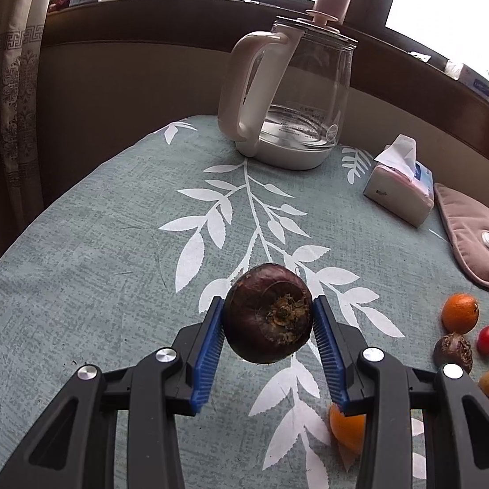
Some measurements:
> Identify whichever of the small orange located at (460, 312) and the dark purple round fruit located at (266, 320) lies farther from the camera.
The small orange, it's more distant.
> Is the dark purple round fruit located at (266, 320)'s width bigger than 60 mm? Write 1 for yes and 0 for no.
0
